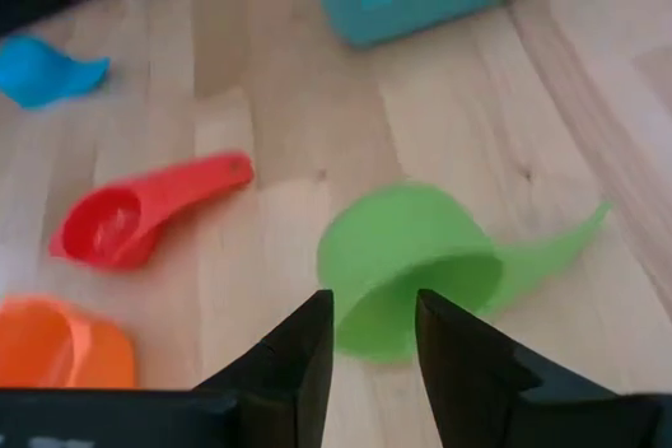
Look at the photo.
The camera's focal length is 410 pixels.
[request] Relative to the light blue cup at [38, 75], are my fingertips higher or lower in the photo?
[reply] In the photo, the fingertips appear lower than the light blue cup at [38, 75].
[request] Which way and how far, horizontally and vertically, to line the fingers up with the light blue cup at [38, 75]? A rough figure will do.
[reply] Move the gripper 11 in to the left and 3 in up.
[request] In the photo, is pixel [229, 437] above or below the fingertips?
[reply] Pixel [229, 437] appears below the fingertips in the photo.
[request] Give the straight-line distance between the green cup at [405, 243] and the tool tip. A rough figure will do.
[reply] Around 2 in, I'd say.
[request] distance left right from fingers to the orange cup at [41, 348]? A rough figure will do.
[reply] 7 in to the left, approximately.
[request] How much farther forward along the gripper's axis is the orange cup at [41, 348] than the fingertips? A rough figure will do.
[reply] Estimated 4 in.
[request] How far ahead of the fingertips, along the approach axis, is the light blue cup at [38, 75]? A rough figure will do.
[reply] 12 in from the fingertips.
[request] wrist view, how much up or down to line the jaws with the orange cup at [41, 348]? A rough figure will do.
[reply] 4 in down in the tool frame.
